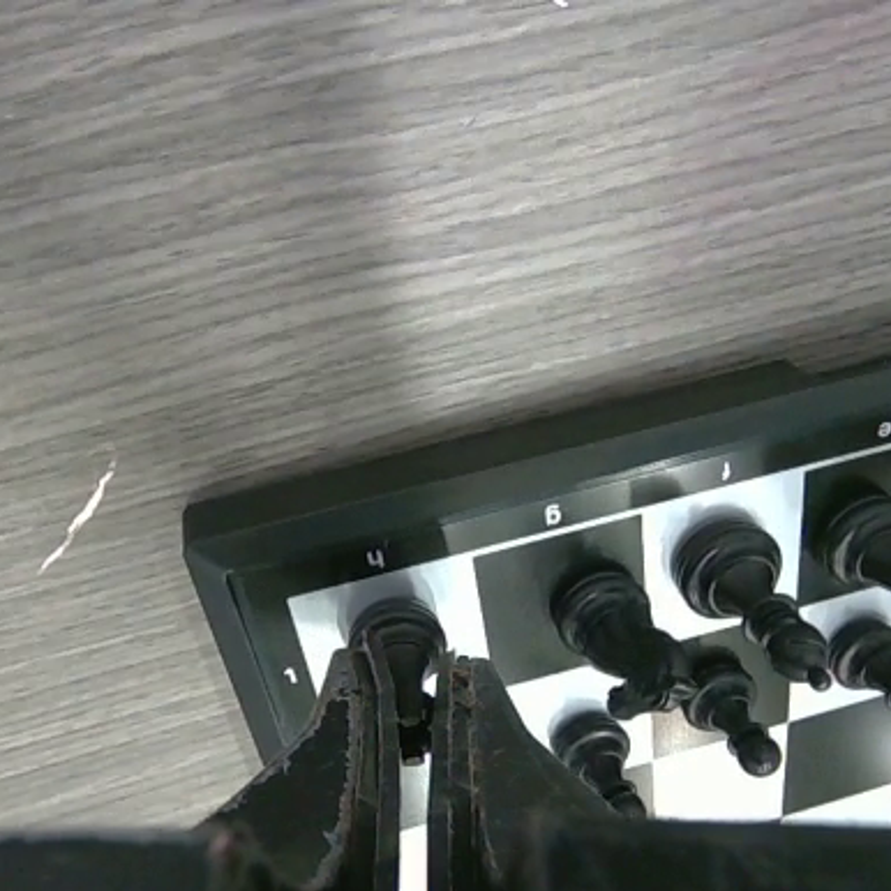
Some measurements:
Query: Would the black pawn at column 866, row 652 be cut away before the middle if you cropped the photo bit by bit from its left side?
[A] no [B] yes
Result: A
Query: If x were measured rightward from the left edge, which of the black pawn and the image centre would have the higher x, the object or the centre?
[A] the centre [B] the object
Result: B
